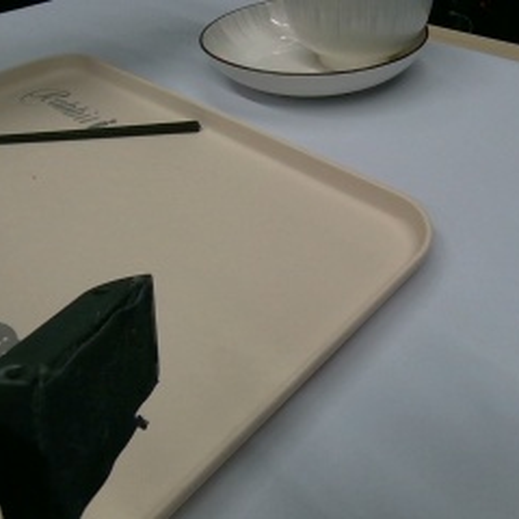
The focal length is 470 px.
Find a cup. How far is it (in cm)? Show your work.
Position in the image: (355, 31)
Edge pixels: (297, 35), (420, 35)
Apparent size = 420 - 297 = 123 px
Actual size ≈ 9.0 cm
Depth = focal length · actual size / apparent size = 470 · 9.0 / 123 = 34.4 cm
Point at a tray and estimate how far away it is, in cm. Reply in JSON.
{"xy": [280, 243], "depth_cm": 23.8}
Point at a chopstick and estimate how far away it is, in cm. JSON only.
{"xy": [182, 126], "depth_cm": 31.8}
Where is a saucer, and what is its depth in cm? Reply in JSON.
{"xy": [249, 44], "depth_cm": 40.3}
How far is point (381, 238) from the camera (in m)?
0.237
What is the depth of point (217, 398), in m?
0.179
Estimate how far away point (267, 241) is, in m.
0.239
